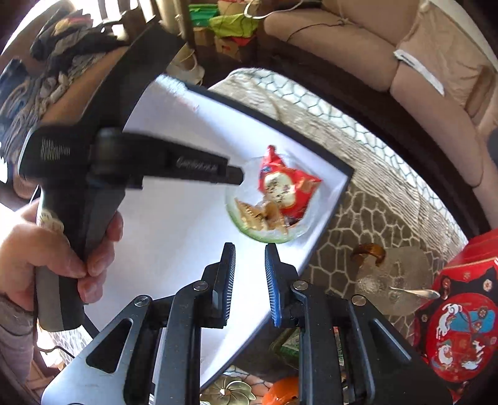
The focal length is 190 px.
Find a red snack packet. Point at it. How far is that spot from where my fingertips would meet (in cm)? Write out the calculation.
Where the fingertips would meet: pixel (249, 253), depth: about 12.9 cm
Red snack packet: pixel (291, 187), depth: about 17.9 cm
Ahead = object depth - fingertip depth = 17.9 - 12.9 = 5.0 cm
Right of the fingertips: about 4.0 cm
Down from the fingertips: about -4.9 cm
Distance = sqrt(ahead^2 + right^2 + down^2) = sqrt(5.0^2 + 4.0^2 + (-4.9)^2) = 8.1 cm
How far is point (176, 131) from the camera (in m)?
0.304
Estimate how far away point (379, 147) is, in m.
0.300
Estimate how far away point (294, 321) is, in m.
0.065
